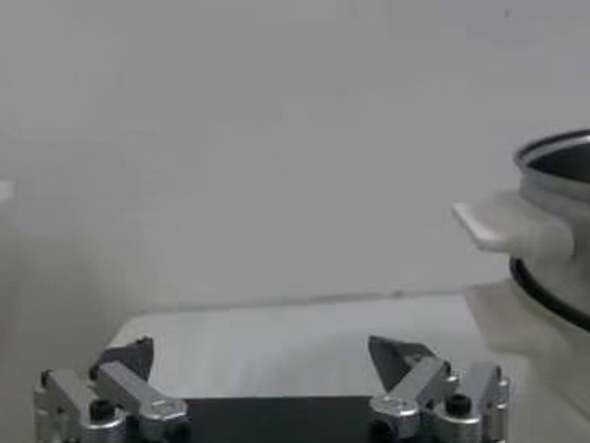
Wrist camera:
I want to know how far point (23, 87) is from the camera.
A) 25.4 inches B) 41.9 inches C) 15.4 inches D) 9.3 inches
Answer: A)
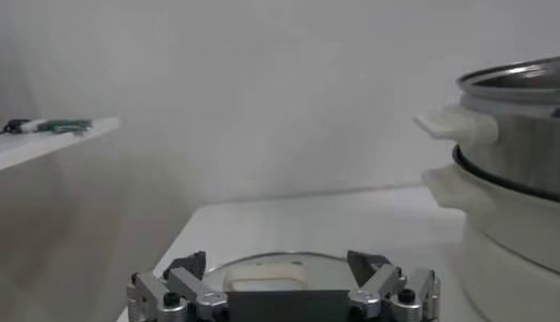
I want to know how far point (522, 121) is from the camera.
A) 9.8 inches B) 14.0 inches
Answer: A)
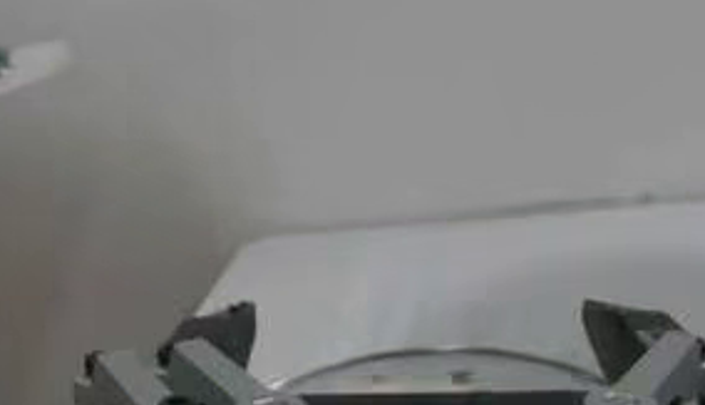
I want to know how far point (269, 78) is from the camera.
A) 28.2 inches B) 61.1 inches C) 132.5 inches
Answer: A)
